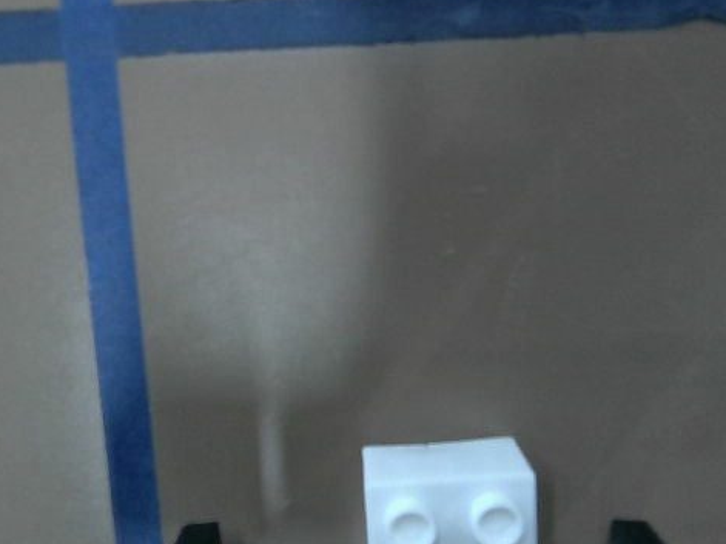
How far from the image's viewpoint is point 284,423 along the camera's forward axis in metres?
0.151

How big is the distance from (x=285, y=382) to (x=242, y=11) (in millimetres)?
75

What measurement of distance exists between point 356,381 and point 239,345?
26mm

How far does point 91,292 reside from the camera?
0.147 m

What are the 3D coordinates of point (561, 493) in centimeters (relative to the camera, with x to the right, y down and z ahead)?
(4.3, 4.8, 15.4)

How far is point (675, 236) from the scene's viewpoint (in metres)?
0.146

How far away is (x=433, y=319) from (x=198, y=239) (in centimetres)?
5.1

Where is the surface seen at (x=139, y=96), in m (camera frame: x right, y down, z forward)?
(-0.044, -0.035, 0.142)

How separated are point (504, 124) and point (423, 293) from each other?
0.038 meters

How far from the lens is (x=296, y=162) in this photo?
14.4 centimetres

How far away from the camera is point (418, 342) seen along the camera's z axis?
14.9 centimetres

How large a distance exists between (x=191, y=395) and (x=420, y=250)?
5.7cm

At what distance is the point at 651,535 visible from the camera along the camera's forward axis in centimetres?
13.8

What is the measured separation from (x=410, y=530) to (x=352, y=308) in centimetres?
4.5

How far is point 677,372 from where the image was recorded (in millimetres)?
150

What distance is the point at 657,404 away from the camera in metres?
0.151

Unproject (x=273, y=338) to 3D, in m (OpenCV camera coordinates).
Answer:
(-0.019, 0.014, 0.149)

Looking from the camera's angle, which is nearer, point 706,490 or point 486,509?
point 486,509

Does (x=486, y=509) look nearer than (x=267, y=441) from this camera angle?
Yes

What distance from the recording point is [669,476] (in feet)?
0.503
